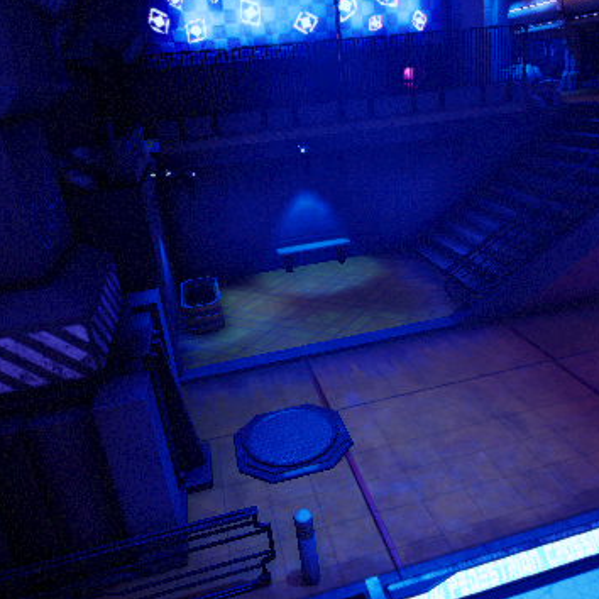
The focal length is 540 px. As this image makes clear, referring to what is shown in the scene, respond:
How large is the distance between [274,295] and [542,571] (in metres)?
10.9

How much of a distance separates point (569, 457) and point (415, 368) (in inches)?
150

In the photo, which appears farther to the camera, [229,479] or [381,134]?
[381,134]

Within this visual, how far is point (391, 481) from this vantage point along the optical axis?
860 cm

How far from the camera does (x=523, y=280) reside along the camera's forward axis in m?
13.1

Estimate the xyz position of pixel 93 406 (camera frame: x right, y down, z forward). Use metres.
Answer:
(-2.40, 1.26, 6.62)

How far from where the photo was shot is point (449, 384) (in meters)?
10.9

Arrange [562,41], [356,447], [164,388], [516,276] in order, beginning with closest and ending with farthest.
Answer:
[164,388] < [356,447] < [516,276] < [562,41]

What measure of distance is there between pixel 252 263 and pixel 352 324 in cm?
563

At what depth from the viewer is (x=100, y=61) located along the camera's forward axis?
35.0 ft

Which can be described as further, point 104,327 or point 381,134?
point 381,134

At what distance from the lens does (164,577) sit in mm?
7538

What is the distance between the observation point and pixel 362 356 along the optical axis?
12497 mm

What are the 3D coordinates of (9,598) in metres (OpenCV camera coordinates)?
(-3.47, 3.61, 6.90)

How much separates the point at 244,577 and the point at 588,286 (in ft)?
36.5

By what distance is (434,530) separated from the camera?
7.59 m

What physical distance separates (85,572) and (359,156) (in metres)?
14.1

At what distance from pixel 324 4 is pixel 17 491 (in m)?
21.2

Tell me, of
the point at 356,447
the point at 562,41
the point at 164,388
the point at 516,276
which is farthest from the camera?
the point at 562,41

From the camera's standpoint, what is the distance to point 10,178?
6351 millimetres

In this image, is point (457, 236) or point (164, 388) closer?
point (164, 388)

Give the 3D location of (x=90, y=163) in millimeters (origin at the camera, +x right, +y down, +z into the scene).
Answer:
(-4242, -2818, 11427)

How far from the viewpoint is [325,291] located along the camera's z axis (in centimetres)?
1623
